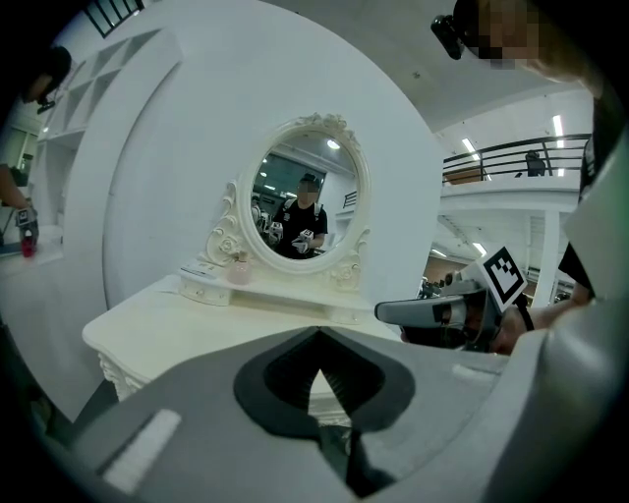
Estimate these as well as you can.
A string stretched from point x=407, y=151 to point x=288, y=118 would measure 68.4 centimeters.
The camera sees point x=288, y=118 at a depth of 47.4 centimeters.
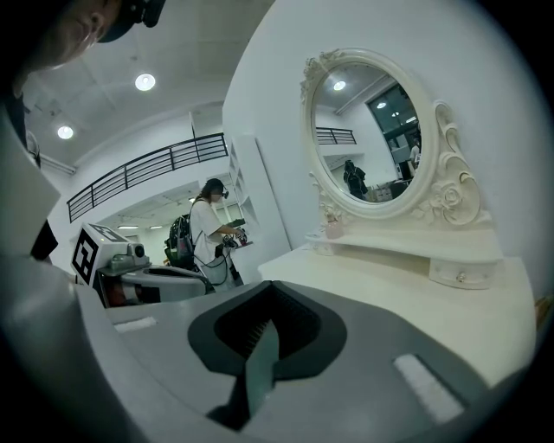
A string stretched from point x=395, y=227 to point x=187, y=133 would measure 476.6 centimeters.
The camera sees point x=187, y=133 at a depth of 300.6 centimeters.
